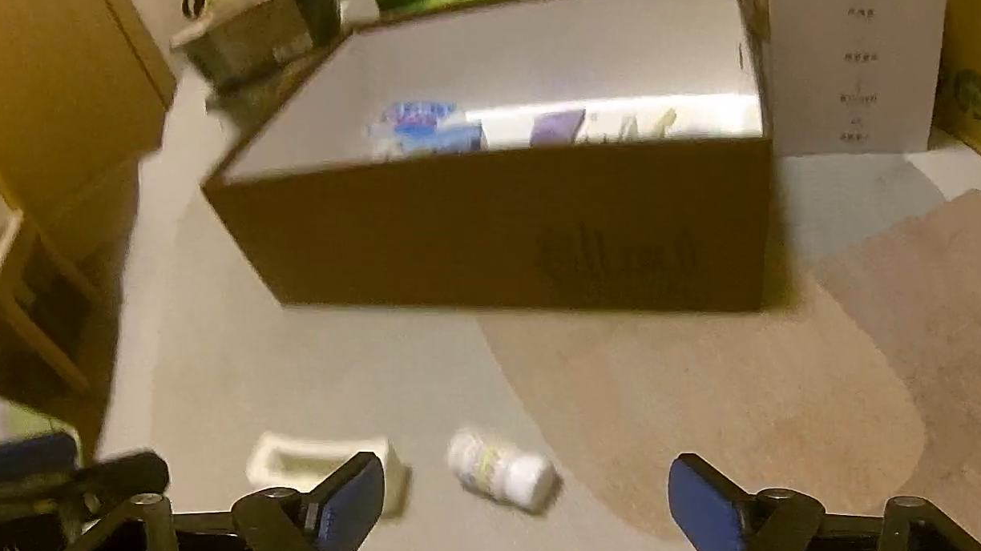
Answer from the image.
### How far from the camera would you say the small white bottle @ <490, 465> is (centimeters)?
Approx. 27 centimeters.

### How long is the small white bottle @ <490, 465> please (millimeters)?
Approx. 53 millimeters.

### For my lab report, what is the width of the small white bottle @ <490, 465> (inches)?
Approx. 1 inch.

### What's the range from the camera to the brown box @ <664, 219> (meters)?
Approx. 0.29 meters.

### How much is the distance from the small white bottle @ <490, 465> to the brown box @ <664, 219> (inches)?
Approx. 6 inches.

